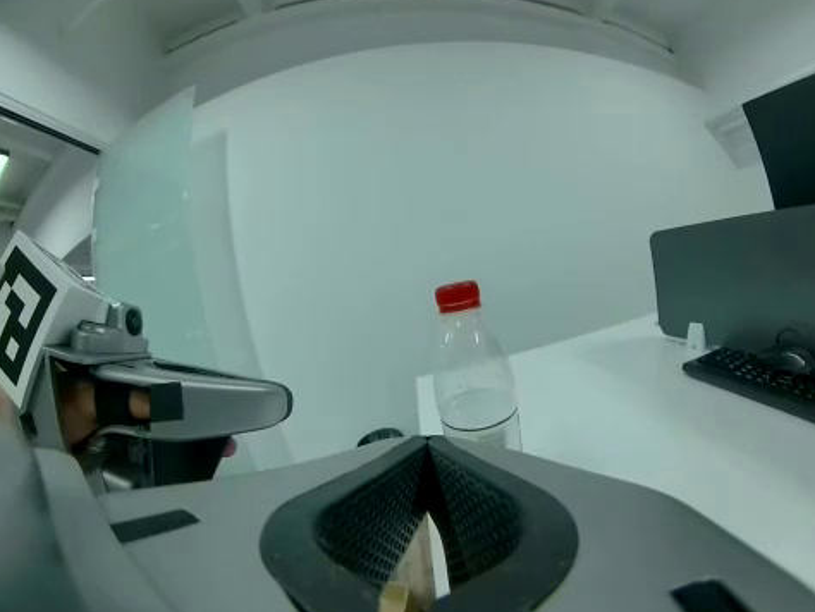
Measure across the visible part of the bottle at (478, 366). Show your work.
Actual size ≈ 5.7 cm
Opposite edges: (433, 373), (509, 362)
Size in the image = √((509 − 433)² + (373 − 362)²) = 77 px
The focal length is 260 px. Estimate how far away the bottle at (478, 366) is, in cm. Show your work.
Distance = focal length × actual size ÷ size in the image = 260 × 5.7 ÷ 77 = 19.2 cm
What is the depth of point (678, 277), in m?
0.439
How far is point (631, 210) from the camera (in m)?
1.420
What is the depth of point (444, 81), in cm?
124.3
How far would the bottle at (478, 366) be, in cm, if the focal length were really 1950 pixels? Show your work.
Distance = focal length × actual size ÷ size in the image = 1950 × 5.7 ÷ 77 = 144.4 cm
